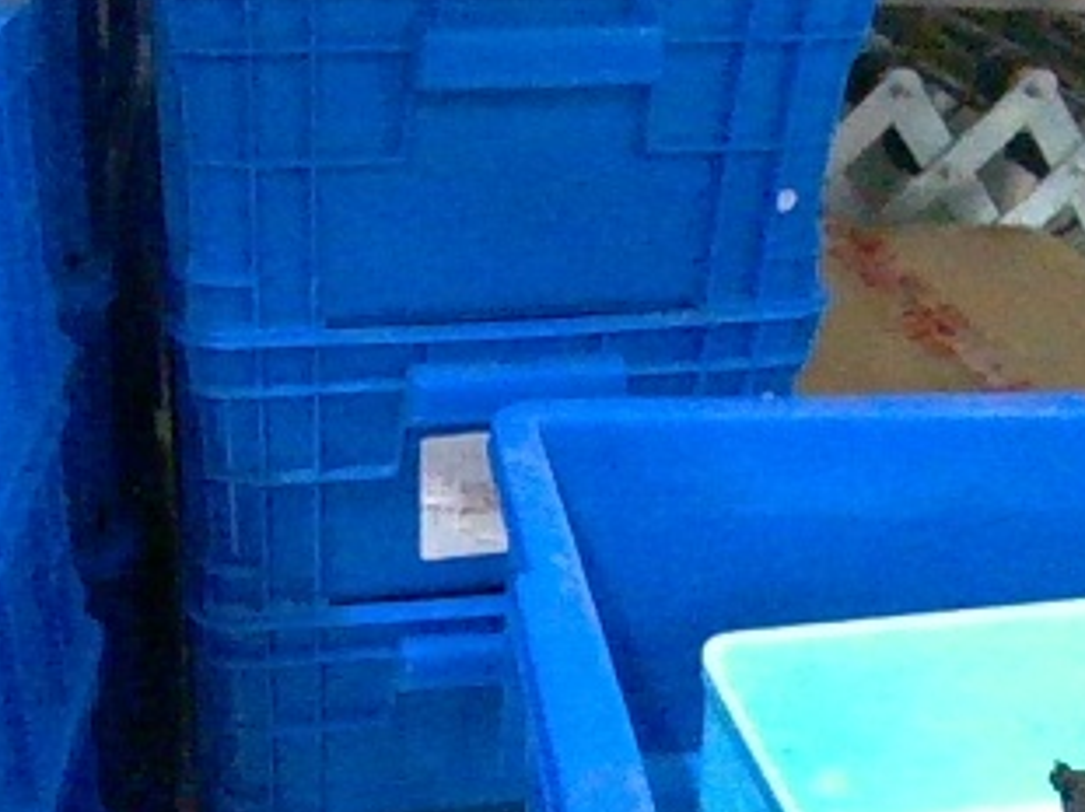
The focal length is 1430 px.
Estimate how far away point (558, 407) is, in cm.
54.2
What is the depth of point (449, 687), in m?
0.754
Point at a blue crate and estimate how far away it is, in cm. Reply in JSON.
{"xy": [393, 145], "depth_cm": 60.8}
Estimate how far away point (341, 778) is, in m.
0.783
